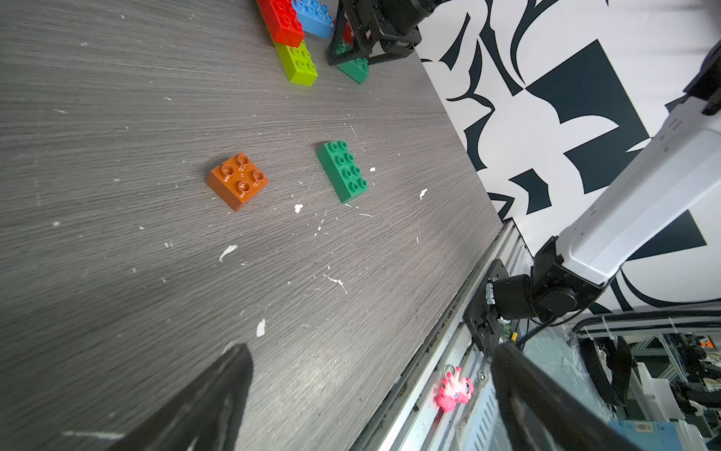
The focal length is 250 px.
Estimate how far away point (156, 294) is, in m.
0.16
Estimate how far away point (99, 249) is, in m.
0.15
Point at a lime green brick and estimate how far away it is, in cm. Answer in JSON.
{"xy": [299, 66], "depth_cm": 29.5}
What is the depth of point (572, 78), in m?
0.54
